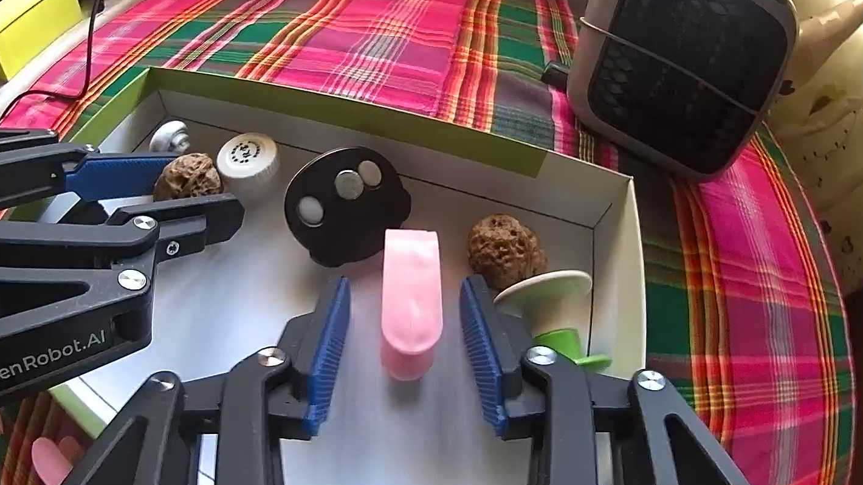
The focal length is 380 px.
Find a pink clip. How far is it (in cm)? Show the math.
Pixel: (411, 301)
Edge pixels: (381, 305), (442, 305)
Apparent span = 442 − 381 = 61 px
Real span ≈ 1.8 cm
Depth = focal length × real span / apparent span = 380 × 1.8 / 61 = 11.2 cm
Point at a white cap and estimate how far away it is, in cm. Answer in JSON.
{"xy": [250, 156], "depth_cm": 14.4}
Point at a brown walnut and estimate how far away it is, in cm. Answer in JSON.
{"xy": [187, 177], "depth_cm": 12.8}
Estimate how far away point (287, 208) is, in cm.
12.7
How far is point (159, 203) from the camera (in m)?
0.10
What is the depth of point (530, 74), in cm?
23.5
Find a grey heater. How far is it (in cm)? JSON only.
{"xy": [684, 45], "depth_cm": 13.0}
